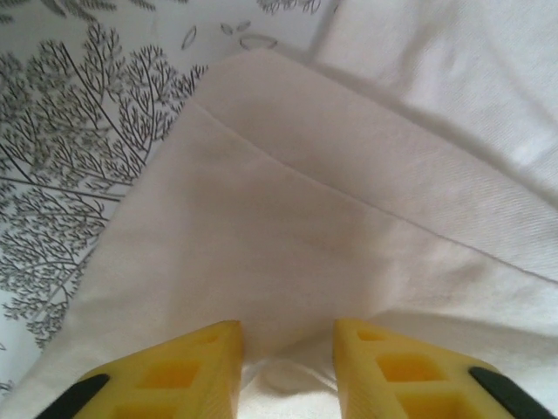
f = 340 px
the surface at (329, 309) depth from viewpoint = 0.101 m
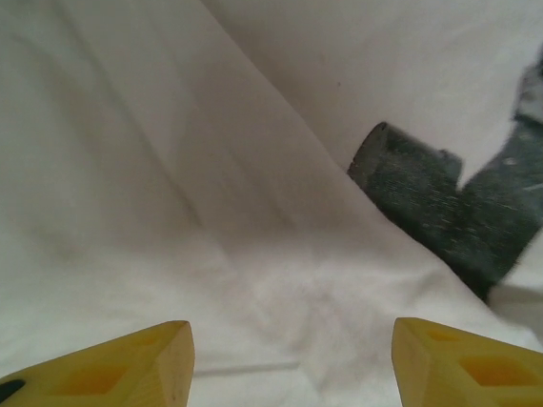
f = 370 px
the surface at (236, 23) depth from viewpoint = 0.125 m
